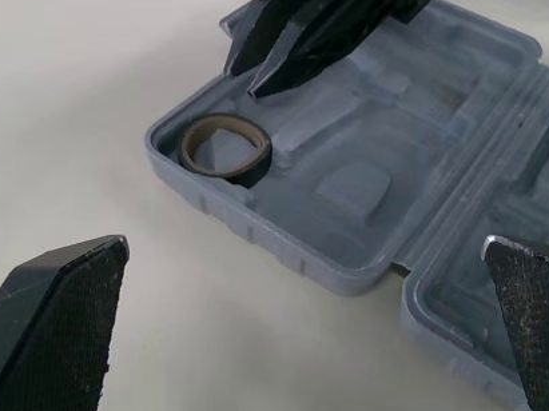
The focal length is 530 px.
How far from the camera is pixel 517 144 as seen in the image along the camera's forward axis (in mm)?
249

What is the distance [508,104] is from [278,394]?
184 millimetres

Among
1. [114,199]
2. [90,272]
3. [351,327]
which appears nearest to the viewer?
[90,272]

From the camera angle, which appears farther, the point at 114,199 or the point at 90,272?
the point at 114,199

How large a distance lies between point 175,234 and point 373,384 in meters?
0.098

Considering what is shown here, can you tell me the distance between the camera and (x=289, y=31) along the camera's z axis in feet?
0.656

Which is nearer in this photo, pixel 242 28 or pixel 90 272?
pixel 90 272

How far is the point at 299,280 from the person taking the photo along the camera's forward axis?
21.0 cm

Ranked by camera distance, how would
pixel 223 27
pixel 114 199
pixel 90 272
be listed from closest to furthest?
pixel 90 272 < pixel 114 199 < pixel 223 27

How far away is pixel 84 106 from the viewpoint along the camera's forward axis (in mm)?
264

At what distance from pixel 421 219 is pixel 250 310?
8.1cm

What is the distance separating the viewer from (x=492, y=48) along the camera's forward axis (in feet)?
0.992

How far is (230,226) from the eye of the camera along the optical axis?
0.220 m

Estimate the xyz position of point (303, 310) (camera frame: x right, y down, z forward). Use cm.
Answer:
(1.1, 4.0, 20.2)

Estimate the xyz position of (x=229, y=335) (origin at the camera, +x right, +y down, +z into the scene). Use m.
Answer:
(-0.017, 0.048, 0.193)

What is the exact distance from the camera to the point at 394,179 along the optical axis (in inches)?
9.50

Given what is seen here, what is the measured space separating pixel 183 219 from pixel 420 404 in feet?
0.384

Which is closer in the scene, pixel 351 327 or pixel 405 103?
pixel 351 327

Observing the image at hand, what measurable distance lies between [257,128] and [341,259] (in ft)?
0.247

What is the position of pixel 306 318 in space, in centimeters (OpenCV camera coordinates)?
(1.2, 4.3, 20.0)

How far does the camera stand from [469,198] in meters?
0.225

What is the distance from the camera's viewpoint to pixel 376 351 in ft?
0.637

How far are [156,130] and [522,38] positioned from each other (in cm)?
21.1
